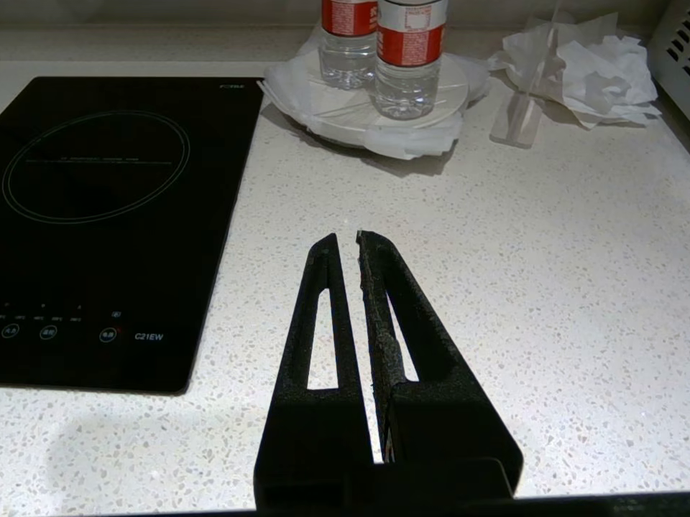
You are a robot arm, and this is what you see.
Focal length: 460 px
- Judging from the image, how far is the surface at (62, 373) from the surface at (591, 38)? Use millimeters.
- 662 mm
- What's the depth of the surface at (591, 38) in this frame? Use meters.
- 0.578 m
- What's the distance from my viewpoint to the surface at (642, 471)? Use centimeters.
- 29.1 cm
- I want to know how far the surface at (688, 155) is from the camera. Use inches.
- 19.7 in
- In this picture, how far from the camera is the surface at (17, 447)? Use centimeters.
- 28.6 cm
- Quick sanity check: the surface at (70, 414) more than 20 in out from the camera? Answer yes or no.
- no
